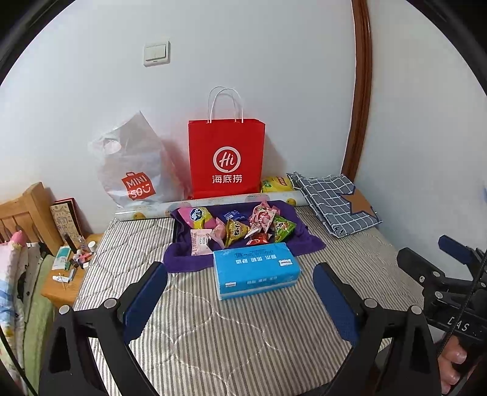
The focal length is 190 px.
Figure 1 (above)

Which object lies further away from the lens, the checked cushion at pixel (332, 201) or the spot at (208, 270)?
Of the checked cushion at pixel (332, 201) and the spot at (208, 270), the camera is farther from the checked cushion at pixel (332, 201).
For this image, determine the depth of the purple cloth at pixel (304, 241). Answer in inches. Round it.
The distance from the camera to the purple cloth at pixel (304, 241) is 17 in.
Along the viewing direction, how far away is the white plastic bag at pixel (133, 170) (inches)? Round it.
The depth at the white plastic bag at pixel (133, 170) is 18 in.
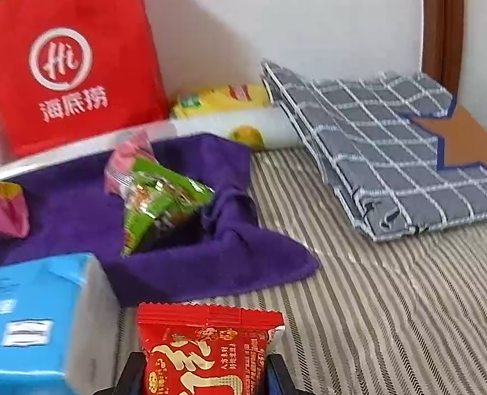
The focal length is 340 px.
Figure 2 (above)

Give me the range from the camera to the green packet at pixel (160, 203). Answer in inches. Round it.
The distance between the lens and the green packet at pixel (160, 203) is 9 in.
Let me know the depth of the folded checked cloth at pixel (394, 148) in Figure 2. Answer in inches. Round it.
The distance from the camera to the folded checked cloth at pixel (394, 148) in Figure 2 is 13 in.
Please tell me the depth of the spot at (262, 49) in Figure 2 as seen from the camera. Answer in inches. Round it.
The distance from the camera to the spot at (262, 49) in Figure 2 is 20 in.
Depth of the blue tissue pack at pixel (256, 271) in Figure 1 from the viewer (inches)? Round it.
The camera's distance to the blue tissue pack at pixel (256, 271) in Figure 1 comes out to 13 in.
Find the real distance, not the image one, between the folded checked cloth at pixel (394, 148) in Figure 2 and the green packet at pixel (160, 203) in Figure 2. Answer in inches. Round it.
As the crow flies, the folded checked cloth at pixel (394, 148) in Figure 2 to the green packet at pixel (160, 203) in Figure 2 is 10 in.
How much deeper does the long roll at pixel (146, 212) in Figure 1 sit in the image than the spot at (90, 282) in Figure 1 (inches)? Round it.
The additional distance from the camera to the long roll at pixel (146, 212) in Figure 1, beyond the spot at (90, 282) in Figure 1, is 8 in.
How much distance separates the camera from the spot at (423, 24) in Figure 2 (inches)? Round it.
From where the picture was taken, the spot at (423, 24) in Figure 2 is about 19 in away.
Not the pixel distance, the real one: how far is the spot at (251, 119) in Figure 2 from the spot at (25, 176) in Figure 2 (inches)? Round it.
Taking depth into account, the spot at (251, 119) in Figure 2 and the spot at (25, 176) in Figure 2 are 11 in apart.
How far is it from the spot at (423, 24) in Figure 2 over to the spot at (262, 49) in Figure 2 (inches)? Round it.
From the spot at (423, 24) in Figure 2 to the spot at (262, 49) in Figure 2 it is 12 in.
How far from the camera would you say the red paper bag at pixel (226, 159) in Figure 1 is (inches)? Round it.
Seen from the camera, the red paper bag at pixel (226, 159) in Figure 1 lies at a depth of 22 in.
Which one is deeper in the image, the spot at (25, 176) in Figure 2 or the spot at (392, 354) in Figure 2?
Of the spot at (392, 354) in Figure 2 and the spot at (25, 176) in Figure 2, the camera is farther from the spot at (25, 176) in Figure 2.
